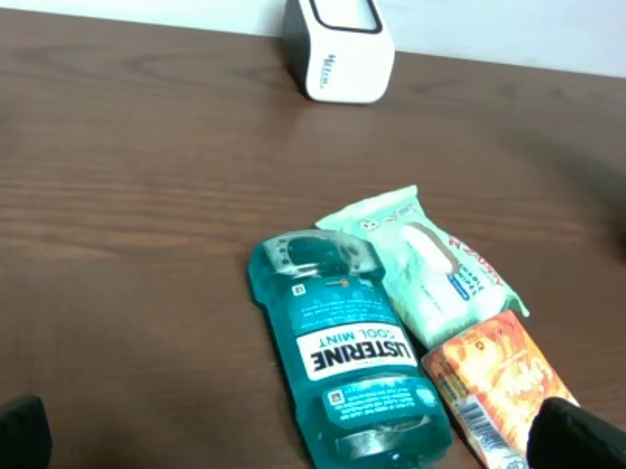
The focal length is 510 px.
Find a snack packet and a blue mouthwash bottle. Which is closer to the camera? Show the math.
Snack packet: pixel (494, 378), depth ≈ 23.7 cm
Blue mouthwash bottle: pixel (370, 412), depth ≈ 21.2 cm
Compare the depths: 21.2 < 23.7
Closer to the camera: blue mouthwash bottle
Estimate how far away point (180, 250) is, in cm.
30.9
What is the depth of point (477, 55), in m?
0.676
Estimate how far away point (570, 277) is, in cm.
37.4
